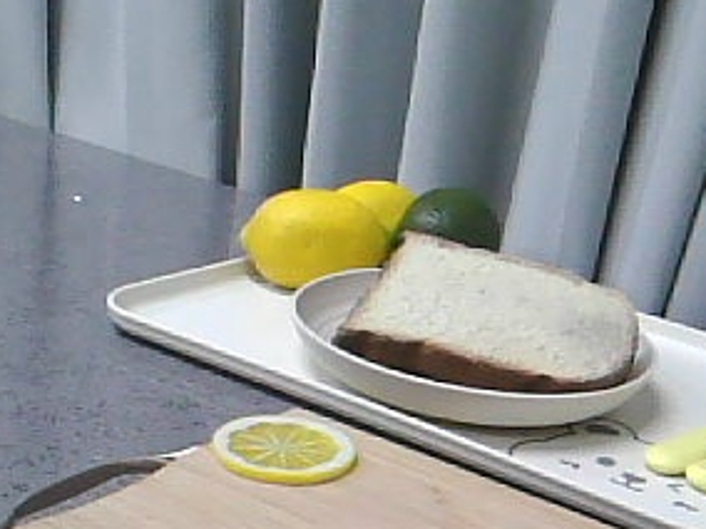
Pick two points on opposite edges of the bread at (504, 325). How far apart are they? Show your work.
Actual size ~ 13.5 cm
Edge pixels: (369, 291), (631, 358)
Apparent size = sqrt((631 - 369)**2 + (358 - 291)**2) = 270 px
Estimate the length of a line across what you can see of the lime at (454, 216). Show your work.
Actual size ~ 5.8 cm
Edge pixels: (406, 211), (498, 221)
Apparent size = sqrt((498 - 406)**2 + (221 - 211)**2) = 93 px
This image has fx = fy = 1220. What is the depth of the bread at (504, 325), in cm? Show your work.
Distance = focal length * actual size / apparent size = 1220 * 13.5 / 270 = 61.0 cm
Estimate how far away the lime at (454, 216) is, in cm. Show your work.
Distance = focal length * actual size / apparent size = 1220 * 5.8 / 93 = 76.1 cm
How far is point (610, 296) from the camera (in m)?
0.638
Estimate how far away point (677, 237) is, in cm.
81.6
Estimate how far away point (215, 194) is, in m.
0.965
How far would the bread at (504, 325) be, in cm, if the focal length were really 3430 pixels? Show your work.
Distance = focal length * actual size / apparent size = 3430 * 13.5 / 270 = 171.5 cm
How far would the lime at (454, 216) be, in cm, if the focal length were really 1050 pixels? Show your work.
Distance = focal length * actual size / apparent size = 1050 * 5.8 / 93 = 65.5 cm
